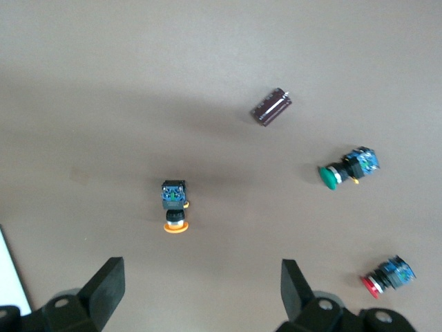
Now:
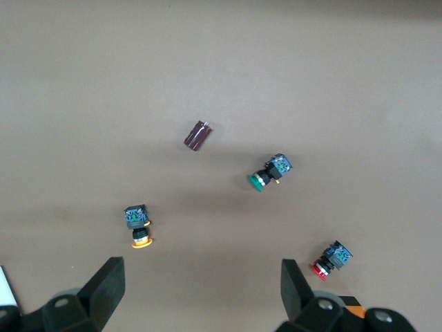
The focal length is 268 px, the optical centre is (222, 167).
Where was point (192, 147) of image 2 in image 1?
[262, 121]
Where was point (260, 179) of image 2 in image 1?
[337, 175]
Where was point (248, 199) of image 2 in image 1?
[311, 194]
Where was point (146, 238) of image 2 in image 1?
[182, 222]
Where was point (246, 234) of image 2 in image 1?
[299, 233]
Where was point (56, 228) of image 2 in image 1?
[71, 192]
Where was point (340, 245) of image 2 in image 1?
[404, 263]
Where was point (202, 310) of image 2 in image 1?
[228, 306]
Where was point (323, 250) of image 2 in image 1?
[379, 263]
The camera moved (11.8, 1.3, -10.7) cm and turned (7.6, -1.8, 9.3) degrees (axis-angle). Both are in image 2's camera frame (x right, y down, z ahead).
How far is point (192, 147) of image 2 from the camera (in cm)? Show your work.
In image 1: (262, 121)
Lens distortion: small
With the camera's turn undone = (262, 121) rotated by (-7.6, 1.8, -9.3) degrees = (265, 150)
Disparity in x = 265 − 192 = 73 px
Pixels from centre = 265 − 222 = 43 px
Depth = (focal length × move right − pixels from centre × move ahead) / disparity = (268 × 11.8 − 43 × (-10.7)) / 73 = (3162.4 − (-460.1)) / 73 = 3622.5 / 73 = 49.6 cm
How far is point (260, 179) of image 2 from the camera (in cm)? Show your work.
In image 1: (337, 175)
Lens distortion: small
With the camera's turn undone = (337, 175) rotated by (-7.6, 1.8, -9.3) degrees = (351, 191)
Disparity in x = 351 − 260 = 91 px
Pixels from centre = 351 − 222 = 129 px
Depth = (focal length × move right − pixels from centre × move ahead) / disparity = (268 × 11.8 − 129 × (-10.7)) / 91 = (3162.4 − (-1380.3)) / 91 = 4542.7 / 91 = 49.9 cm
